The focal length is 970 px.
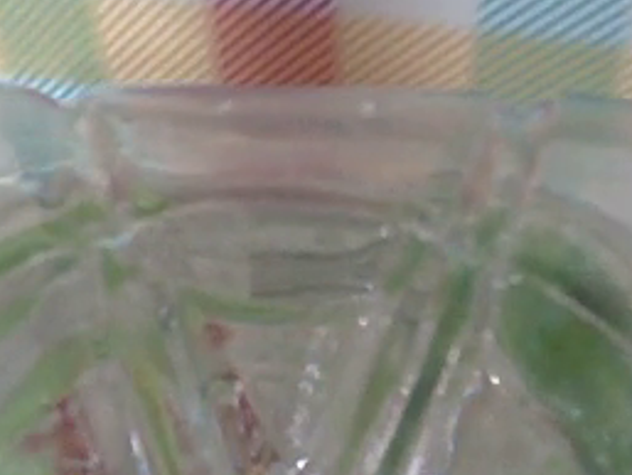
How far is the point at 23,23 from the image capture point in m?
0.683

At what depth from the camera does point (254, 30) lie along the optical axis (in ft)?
2.094

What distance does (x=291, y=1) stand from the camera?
0.615 meters

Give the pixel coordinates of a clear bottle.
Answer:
(276, 404)

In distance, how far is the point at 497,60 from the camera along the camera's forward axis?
0.612 meters

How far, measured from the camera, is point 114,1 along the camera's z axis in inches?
25.53
